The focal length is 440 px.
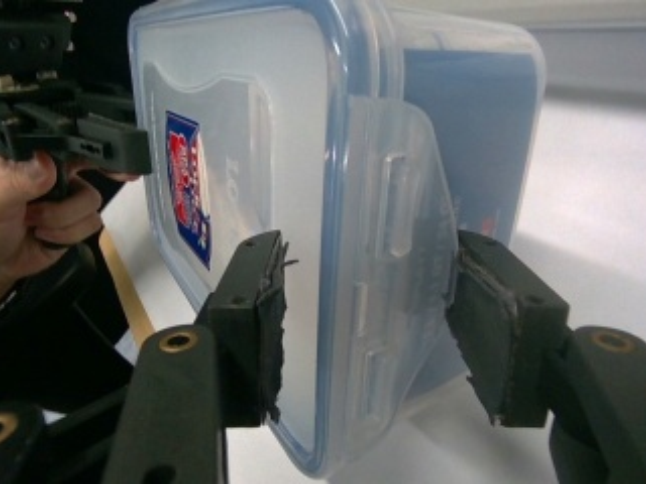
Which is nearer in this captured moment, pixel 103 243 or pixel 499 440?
pixel 499 440

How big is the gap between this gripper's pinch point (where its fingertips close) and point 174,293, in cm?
23.1

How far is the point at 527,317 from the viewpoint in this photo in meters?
0.069

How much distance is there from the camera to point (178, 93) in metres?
0.191

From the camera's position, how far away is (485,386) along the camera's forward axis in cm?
8.0

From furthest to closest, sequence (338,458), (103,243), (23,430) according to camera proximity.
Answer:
(103,243), (338,458), (23,430)

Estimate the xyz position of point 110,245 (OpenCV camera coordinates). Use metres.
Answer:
(-0.218, 0.003, 0.452)

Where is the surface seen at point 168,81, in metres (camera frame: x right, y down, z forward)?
(-0.070, -0.073, 0.199)

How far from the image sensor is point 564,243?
0.529ft

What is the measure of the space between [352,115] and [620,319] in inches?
4.75

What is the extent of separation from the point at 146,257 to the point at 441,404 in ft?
0.925

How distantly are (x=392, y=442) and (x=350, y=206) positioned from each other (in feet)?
0.397

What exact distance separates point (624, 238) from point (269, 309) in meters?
0.135

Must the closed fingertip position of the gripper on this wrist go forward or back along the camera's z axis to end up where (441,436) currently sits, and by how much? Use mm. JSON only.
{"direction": "forward", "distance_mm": 42}

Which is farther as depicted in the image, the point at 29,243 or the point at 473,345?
the point at 29,243

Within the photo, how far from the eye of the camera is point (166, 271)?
0.332 m

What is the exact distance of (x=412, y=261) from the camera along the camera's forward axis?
0.289 ft

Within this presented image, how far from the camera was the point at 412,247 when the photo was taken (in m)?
0.087

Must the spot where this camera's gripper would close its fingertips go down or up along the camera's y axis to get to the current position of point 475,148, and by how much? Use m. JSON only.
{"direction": "up", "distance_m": 0.027}

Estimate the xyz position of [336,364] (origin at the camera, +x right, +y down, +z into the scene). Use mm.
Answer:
(3, 25, 88)

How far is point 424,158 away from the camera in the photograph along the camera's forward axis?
0.082 m

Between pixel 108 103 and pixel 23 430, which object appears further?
pixel 108 103

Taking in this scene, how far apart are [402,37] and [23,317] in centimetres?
44.8

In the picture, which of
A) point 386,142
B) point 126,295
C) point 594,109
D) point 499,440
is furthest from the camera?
point 126,295

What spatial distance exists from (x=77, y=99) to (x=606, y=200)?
29.2cm

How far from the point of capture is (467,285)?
88 millimetres

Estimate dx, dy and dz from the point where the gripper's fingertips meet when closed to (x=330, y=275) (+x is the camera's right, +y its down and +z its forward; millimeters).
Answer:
(-9, 0, -30)
